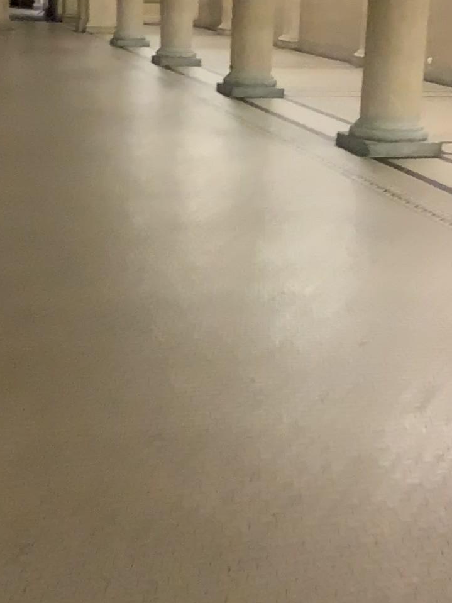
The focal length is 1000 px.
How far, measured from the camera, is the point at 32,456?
3.21m

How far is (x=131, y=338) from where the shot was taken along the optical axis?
13.9 feet

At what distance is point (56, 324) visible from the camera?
4346mm

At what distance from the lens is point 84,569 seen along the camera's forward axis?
265 centimetres

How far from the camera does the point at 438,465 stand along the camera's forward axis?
3.26m

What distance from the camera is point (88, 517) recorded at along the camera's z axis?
289 centimetres

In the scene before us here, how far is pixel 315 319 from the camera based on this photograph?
14.9ft

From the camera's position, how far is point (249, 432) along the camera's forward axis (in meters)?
3.44

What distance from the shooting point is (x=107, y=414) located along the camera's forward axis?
11.6ft
